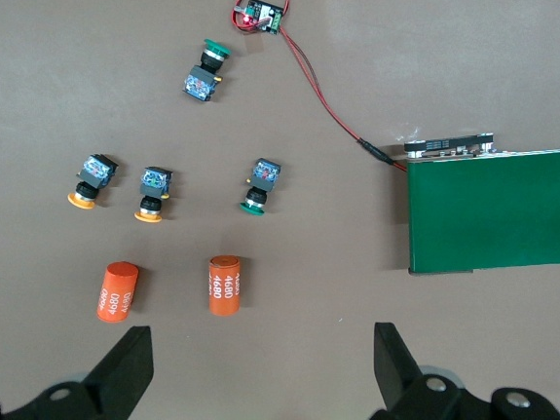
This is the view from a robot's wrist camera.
Quick one: depth of the orange cylinder at (224, 269), in millimeters?
About 548 millimetres.
Can you estimate how wide the orange cylinder at (224, 269) actually is, in millimeters?
About 43 millimetres.
how long is the small circuit board at (261, 11)
In millimeters, please.
About 50 millimetres.
What width must the gripper clear to close on the small circuit board at (261, 11), in millimeters?
About 34 millimetres.
Along its longest axis, how long is the orange cylinder at (224, 269), in millimeters?
About 87 millimetres.
For this image, determine the depth of the small circuit board at (261, 11). In millimeters, please.
About 507 millimetres.
